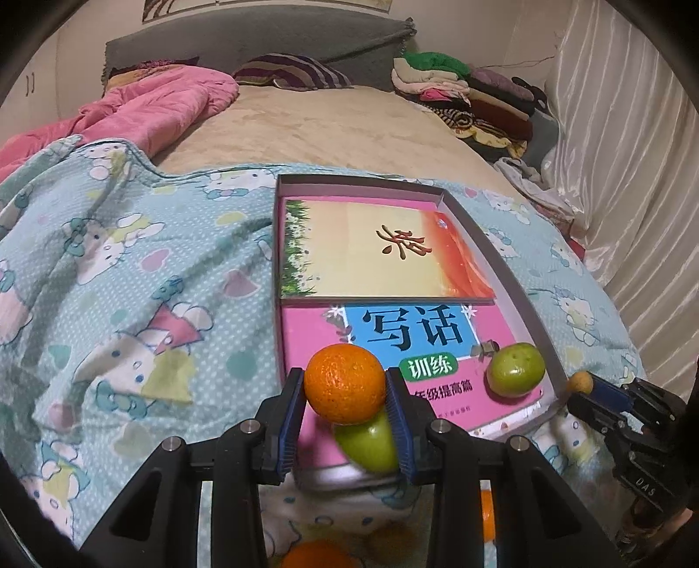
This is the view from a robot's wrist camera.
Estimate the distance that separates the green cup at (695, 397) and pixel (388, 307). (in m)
Not in this picture
Which object has the greater depth, the orange at (343, 389) or pixel (216, 210)?
Pixel (216, 210)
Which of these is closer to the viewer: pixel (268, 370) or pixel (351, 393)?
Pixel (351, 393)
Check whether pixel (440, 407) lies at a greater depth than pixel (377, 369).
Yep
